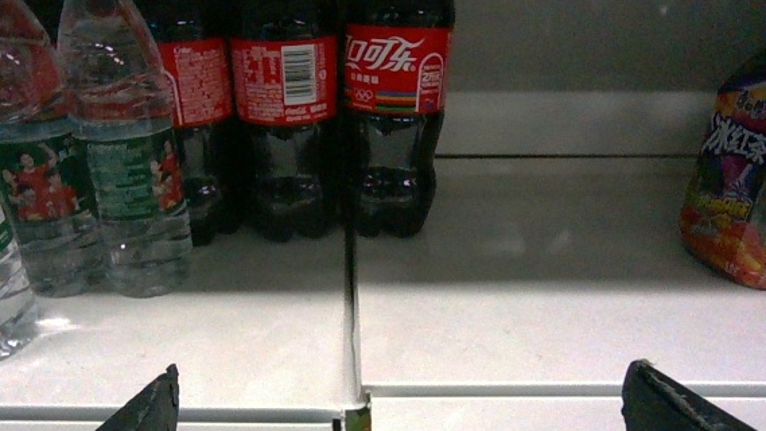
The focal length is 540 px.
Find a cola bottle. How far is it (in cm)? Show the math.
Pixel: (283, 37)
Opposite edges: (234, 85), (337, 85)
Apparent span = 337 − 234 = 103 px
Actual span ≈ 7.5 cm
Depth = focal length × actual span / apparent span = 540 × 7.5 / 103 = 39.3 cm
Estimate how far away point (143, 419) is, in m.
0.086
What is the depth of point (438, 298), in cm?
36.8
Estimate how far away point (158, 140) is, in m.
0.340
